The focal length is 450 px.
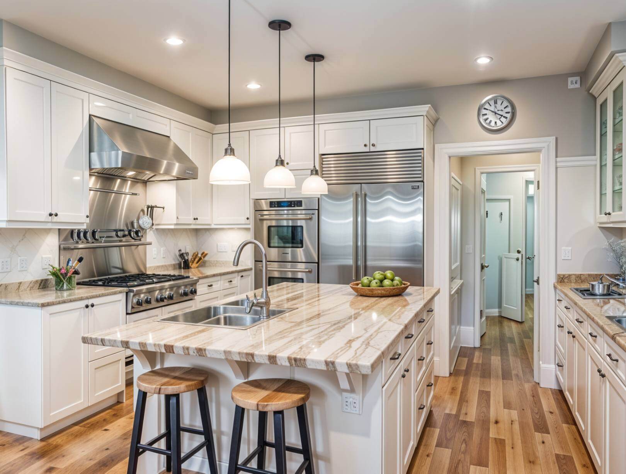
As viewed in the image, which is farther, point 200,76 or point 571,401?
point 200,76

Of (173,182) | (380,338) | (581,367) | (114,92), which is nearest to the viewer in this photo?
(380,338)

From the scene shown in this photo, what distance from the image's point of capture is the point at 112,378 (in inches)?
135

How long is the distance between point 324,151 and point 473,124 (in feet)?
4.75

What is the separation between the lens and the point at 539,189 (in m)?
4.22

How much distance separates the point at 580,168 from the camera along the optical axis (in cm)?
392

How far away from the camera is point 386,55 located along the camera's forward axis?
362 cm

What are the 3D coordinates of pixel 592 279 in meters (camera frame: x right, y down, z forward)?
(2.38, 0.36, 3.86)

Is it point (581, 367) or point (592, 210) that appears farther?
point (592, 210)

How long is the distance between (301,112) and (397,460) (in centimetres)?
371

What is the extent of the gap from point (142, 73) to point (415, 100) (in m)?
2.58

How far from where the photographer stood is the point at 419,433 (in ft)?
9.30

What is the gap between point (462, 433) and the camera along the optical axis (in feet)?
10.1

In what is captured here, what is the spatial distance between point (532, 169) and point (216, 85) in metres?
3.44

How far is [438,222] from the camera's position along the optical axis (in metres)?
4.33

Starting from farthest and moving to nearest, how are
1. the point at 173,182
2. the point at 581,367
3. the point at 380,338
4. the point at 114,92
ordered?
the point at 173,182
the point at 114,92
the point at 581,367
the point at 380,338

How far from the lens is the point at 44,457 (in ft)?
9.00

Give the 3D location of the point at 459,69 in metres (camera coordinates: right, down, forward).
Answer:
(1.27, -1.45, 3.93)

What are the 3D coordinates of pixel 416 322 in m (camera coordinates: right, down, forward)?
(0.62, 0.52, 2.72)

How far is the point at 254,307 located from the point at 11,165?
6.17 ft

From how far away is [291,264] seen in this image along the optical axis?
15.3ft

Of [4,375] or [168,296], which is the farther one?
[168,296]

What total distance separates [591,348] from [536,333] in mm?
1742
